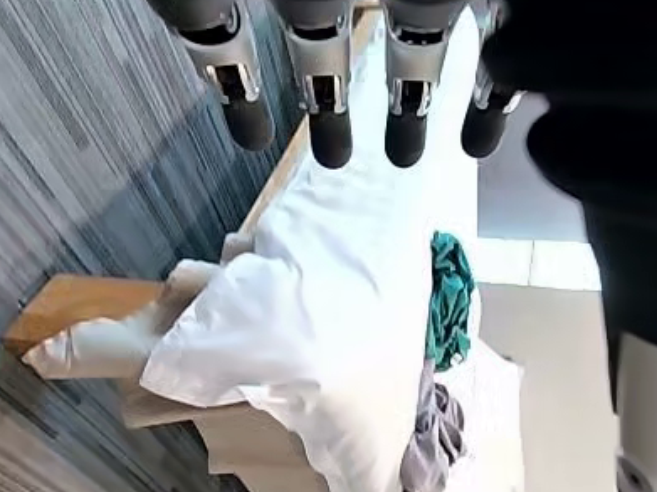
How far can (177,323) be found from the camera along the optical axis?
712 millimetres

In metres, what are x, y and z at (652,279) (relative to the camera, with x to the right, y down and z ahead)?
(0.050, 0.005, 0.075)

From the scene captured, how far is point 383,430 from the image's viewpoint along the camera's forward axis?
73.3cm

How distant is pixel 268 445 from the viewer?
0.80 m

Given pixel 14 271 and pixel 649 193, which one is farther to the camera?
pixel 14 271

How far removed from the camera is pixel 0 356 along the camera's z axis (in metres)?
0.82

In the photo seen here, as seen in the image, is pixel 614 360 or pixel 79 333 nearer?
pixel 614 360

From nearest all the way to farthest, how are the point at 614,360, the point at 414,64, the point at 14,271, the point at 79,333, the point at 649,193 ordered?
the point at 649,193 → the point at 614,360 → the point at 414,64 → the point at 79,333 → the point at 14,271

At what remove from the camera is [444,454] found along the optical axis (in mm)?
873

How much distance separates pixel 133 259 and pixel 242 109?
942 mm

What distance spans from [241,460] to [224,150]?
70.2cm

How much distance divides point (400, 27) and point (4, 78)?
830 mm

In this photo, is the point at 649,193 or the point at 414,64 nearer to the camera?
the point at 649,193

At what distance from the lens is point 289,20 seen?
129 millimetres

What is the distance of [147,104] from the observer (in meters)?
1.05

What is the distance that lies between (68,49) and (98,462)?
0.69 metres

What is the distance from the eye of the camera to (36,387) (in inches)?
34.49

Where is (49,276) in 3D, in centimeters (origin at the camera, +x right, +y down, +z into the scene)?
(-42.3, 4.9, 88.7)

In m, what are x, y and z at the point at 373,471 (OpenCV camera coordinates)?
(0.067, 0.333, 0.761)

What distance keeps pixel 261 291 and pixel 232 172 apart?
0.65m

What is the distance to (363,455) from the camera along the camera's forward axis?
73.8cm

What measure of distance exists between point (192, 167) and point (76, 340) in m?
0.52

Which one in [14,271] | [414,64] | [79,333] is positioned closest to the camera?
[414,64]
